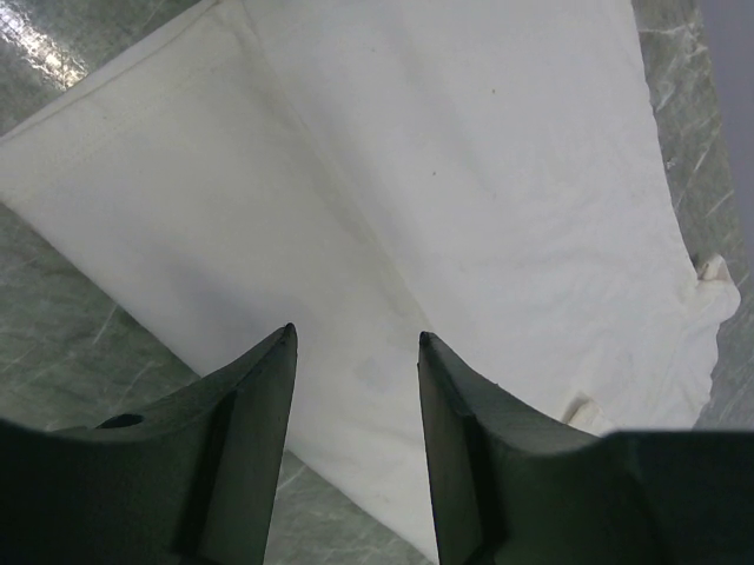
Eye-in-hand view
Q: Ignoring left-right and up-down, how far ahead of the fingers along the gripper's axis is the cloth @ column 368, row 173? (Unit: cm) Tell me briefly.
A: Still 12.3cm.
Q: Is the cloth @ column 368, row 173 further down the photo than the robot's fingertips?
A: No.
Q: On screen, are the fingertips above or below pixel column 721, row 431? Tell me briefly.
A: The fingertips appear above pixel column 721, row 431 in the picture.
